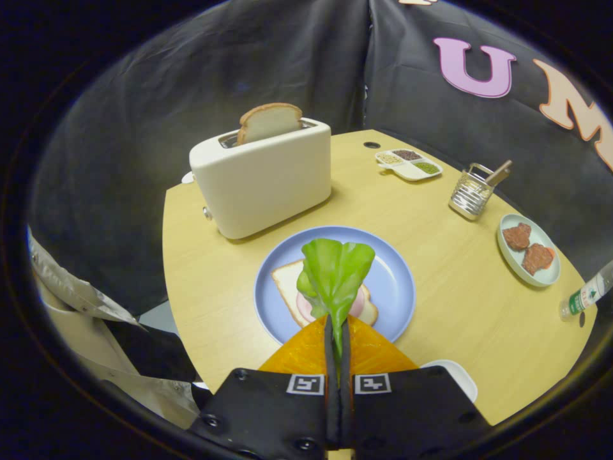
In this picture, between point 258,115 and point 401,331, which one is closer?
point 401,331

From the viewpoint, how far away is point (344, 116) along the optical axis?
764 millimetres

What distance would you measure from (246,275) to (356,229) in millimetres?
184

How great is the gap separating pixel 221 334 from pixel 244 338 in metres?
0.037

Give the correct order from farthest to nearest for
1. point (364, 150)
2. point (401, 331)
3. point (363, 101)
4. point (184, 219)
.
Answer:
1. point (363, 101)
2. point (364, 150)
3. point (184, 219)
4. point (401, 331)

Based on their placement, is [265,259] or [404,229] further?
[404,229]

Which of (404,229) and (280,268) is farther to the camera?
(404,229)

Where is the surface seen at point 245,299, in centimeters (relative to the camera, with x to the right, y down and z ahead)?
(-9.0, 11.1, 27.6)

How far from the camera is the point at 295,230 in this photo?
0.363 meters

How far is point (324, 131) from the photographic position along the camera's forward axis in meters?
0.283

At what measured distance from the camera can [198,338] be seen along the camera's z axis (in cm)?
23.3

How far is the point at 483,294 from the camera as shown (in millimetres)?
228

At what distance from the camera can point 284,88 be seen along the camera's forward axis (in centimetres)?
57.2

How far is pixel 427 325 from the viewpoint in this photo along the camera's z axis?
21.8 cm

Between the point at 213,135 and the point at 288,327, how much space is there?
680mm

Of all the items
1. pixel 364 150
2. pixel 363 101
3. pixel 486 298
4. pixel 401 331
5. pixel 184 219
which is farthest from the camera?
pixel 363 101

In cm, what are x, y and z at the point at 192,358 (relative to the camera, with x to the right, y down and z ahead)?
(-17.5, 20.2, 20.9)

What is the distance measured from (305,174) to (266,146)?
0.090 metres

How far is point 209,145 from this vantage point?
0.268 m

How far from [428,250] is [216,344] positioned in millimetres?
367

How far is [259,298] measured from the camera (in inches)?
9.82

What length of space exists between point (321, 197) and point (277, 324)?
0.855ft

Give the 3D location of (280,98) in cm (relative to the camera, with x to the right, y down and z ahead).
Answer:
(-11.7, -53.0, 59.6)
